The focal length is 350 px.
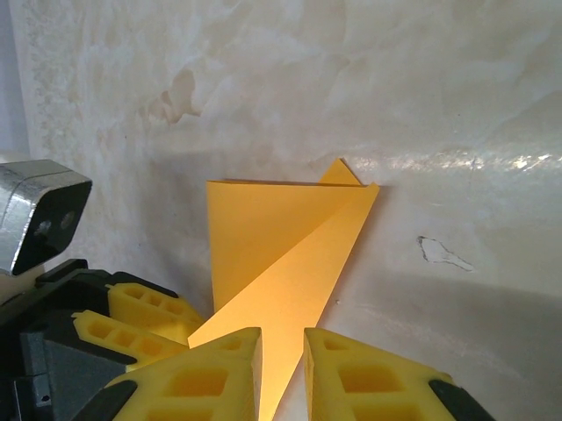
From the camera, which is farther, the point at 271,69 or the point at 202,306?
the point at 202,306

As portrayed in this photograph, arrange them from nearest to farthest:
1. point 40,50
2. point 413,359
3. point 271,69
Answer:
point 413,359, point 271,69, point 40,50

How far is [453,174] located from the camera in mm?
96

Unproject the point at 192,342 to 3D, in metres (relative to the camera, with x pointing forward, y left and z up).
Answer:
(0.161, 0.041, -0.060)

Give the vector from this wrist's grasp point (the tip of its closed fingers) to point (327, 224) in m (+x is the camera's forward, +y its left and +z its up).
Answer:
(0.028, -0.016, 0.032)

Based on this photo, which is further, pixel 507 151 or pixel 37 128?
pixel 37 128

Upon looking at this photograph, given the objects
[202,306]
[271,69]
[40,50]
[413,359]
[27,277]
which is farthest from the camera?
[40,50]

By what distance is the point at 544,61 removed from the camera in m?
0.08

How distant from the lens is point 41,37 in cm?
41.0

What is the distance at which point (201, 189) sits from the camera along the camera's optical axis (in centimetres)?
19.2

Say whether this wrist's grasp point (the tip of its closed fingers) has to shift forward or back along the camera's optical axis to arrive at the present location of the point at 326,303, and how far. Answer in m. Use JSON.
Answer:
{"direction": "forward", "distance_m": 0.035}

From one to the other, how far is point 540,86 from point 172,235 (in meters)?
0.20

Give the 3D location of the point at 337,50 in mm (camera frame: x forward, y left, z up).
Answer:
(117, -19, 56)

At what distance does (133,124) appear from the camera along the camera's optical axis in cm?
24.8

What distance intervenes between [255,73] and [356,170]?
6.5 cm

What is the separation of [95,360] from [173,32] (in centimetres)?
17.1

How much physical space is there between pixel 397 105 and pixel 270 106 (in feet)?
0.19

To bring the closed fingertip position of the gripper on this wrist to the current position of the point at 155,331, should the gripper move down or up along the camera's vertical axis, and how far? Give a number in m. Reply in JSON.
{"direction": "down", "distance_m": 0.027}

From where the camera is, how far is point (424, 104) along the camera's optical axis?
99 mm

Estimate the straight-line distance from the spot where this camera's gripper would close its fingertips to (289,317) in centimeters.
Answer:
4.5

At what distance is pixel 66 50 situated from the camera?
1.133ft

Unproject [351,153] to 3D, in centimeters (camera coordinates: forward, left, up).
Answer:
(11.8, -2.4, 2.1)

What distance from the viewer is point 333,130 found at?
12.3cm

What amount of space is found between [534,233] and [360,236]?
0.165 ft

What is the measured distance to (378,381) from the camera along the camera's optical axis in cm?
7.1

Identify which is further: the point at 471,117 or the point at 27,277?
the point at 27,277

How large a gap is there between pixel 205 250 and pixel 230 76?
0.09 meters
